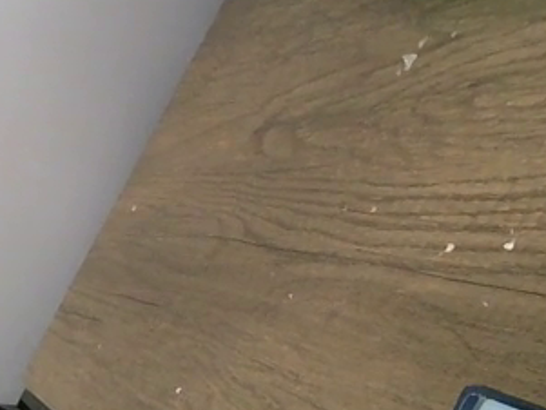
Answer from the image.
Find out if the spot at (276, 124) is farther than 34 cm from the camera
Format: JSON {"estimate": true}
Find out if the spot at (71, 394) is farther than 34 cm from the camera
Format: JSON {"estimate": true}
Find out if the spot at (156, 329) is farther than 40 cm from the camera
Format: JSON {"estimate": true}
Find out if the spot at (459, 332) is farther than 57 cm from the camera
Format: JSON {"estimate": false}
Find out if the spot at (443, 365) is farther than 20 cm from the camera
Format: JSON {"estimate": true}
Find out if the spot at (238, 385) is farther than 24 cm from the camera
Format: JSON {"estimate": true}
